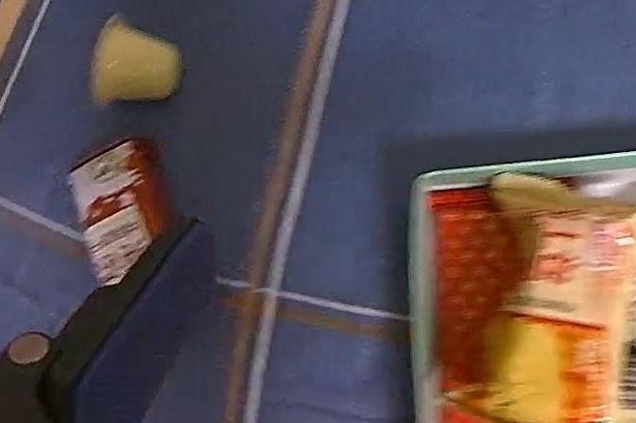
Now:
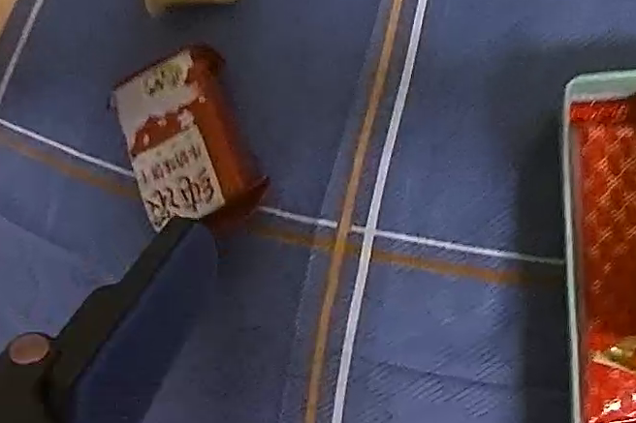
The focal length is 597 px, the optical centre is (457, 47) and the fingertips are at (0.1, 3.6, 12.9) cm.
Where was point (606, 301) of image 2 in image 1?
[458, 355]
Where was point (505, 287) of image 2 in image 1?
[381, 340]
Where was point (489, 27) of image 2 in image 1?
[374, 122]
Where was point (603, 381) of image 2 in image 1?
[456, 420]
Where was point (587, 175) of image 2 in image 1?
[440, 251]
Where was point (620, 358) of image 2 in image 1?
[459, 402]
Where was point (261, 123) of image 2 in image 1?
[188, 202]
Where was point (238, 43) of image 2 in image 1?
[171, 133]
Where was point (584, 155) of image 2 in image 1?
[439, 234]
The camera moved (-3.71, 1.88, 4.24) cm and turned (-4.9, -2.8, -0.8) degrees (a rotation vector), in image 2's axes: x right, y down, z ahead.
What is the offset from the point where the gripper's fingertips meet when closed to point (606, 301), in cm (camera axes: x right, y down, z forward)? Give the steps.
In image 1: (458, 355)
Lens distortion: too large to triangulate
Depth ≈ 16.9 cm
Right of the camera ≈ 4.6 cm
Down from the camera ≈ 7.9 cm
Offset = (right, down, depth) - fingertips = (4.6, 7.9, 16.9) - (0.1, 3.6, 12.9) = (4.5, 4.3, 4.0) cm
Between the fingers? no
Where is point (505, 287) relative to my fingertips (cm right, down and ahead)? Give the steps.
In image 1: (381, 340)
Lens distortion: too large to triangulate
Depth ≈ 18.7 cm
Right of the camera ≈ 1.6 cm
Down from the camera ≈ 8.0 cm
Offset = (right, down, depth) - fingertips = (1.6, 8.0, 18.7) - (0.1, 3.6, 12.9) = (1.5, 4.4, 5.8) cm
Between the fingers? no
